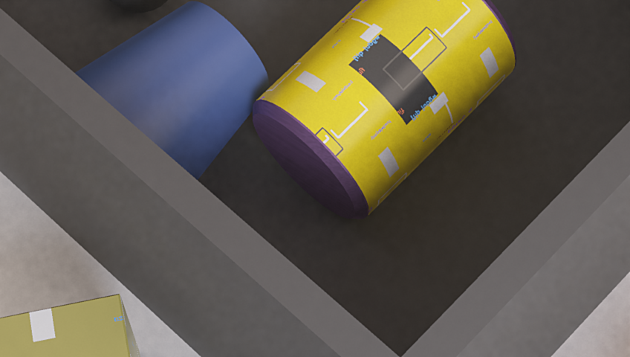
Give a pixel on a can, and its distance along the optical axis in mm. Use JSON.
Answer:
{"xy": [382, 96], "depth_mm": 697}

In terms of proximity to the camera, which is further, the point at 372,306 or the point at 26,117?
the point at 372,306

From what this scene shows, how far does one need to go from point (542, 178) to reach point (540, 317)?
0.475 feet

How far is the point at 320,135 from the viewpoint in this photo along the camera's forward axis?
68.9 cm

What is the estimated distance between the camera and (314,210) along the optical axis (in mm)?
754

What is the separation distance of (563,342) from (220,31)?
21.3cm

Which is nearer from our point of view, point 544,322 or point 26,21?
point 544,322

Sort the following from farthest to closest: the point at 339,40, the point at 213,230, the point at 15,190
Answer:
the point at 15,190 > the point at 339,40 > the point at 213,230

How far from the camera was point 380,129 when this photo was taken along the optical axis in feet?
2.28

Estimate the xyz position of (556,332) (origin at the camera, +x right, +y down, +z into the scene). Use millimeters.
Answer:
(106, 68, 686)

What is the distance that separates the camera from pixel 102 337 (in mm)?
652

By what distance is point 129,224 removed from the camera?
2.104 ft

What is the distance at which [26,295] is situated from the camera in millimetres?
739

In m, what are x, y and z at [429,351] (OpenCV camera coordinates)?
(0.040, 0.060, 0.545)

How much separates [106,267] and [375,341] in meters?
0.23

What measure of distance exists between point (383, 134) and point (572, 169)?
0.12 metres

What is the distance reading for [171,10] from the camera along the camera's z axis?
805 mm

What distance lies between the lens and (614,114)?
0.77m
